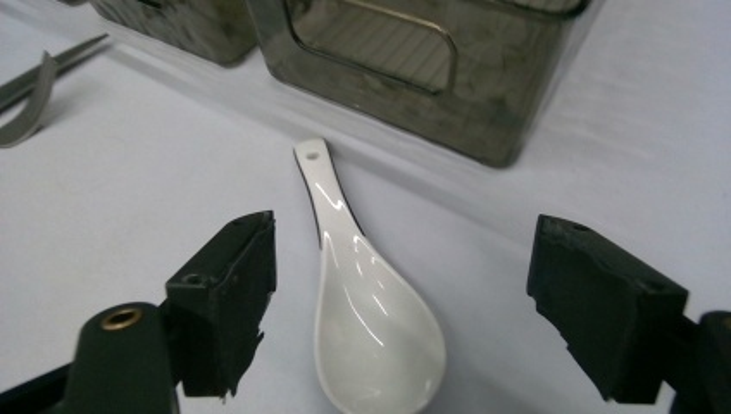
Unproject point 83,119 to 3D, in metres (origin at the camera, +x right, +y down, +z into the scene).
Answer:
(-0.170, -0.053, 0.224)

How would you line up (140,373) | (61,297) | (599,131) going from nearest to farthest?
(140,373) < (61,297) < (599,131)

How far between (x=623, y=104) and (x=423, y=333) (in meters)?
0.157

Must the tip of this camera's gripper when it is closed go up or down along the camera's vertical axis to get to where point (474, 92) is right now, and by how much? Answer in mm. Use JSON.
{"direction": "up", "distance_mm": 52}

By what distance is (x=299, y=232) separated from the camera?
16.5 centimetres

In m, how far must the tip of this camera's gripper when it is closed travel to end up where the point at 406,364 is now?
0.052

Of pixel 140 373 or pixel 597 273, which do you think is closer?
pixel 140 373

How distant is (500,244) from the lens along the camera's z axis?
0.153 m

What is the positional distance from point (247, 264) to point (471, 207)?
0.371ft

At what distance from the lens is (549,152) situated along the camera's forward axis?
7.04 inches

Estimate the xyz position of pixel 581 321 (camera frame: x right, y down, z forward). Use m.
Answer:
(0.046, 0.024, 0.078)

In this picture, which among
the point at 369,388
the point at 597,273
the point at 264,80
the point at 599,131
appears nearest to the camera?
the point at 597,273

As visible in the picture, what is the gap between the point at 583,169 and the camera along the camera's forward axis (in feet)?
0.563

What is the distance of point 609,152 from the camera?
0.175 meters

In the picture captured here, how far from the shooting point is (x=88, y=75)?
248 millimetres

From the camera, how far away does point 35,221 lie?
0.186 m

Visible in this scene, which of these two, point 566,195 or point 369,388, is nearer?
point 369,388

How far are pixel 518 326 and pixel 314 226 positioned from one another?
90 mm

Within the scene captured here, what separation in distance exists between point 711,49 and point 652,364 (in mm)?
222

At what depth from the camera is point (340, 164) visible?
18.5 cm

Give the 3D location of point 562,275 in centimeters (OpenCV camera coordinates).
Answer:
(4.5, 1.5, 8.5)

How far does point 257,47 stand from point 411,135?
12.6 centimetres

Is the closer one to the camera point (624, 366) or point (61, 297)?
point (624, 366)

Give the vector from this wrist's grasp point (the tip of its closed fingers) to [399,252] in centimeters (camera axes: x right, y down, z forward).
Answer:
(0.5, 1.2, 4.3)

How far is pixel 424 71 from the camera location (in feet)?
0.509

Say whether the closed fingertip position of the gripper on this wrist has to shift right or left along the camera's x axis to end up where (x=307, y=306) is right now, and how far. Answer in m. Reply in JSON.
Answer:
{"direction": "left", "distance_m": 0.031}
